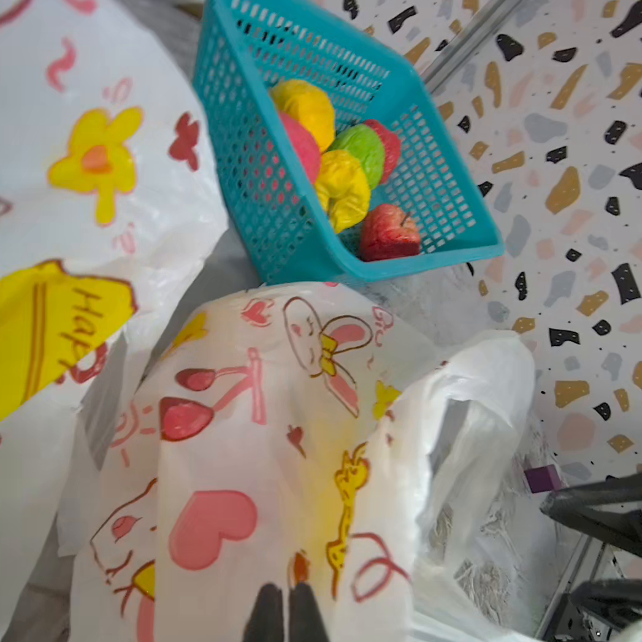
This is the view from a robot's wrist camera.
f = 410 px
The bag at pixel x=253, y=395, the teal basket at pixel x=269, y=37: which is nearer to the fingertips?
bag
